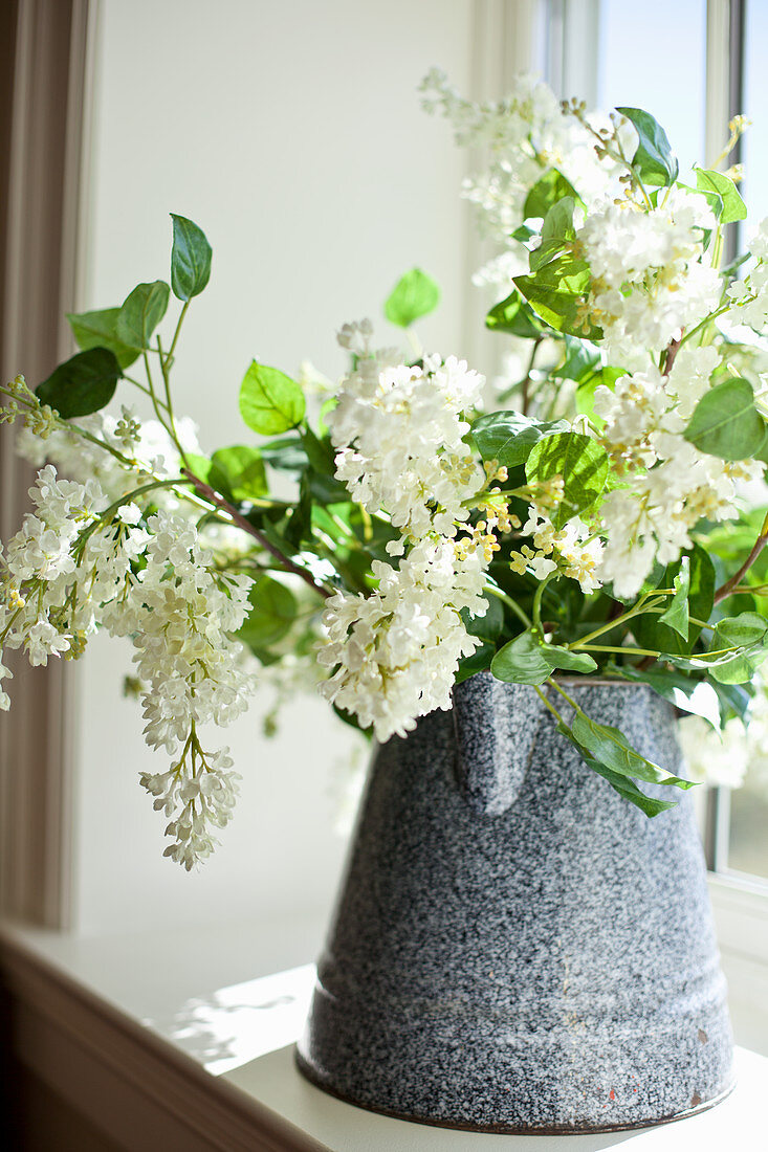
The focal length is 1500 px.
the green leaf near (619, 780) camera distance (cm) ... 76.1
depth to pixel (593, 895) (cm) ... 84.9
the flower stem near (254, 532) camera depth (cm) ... 87.7
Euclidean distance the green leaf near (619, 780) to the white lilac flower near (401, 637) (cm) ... 16.0
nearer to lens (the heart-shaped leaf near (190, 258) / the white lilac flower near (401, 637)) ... white lilac flower
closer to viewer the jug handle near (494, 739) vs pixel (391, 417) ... pixel (391, 417)
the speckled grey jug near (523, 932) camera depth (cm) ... 84.6
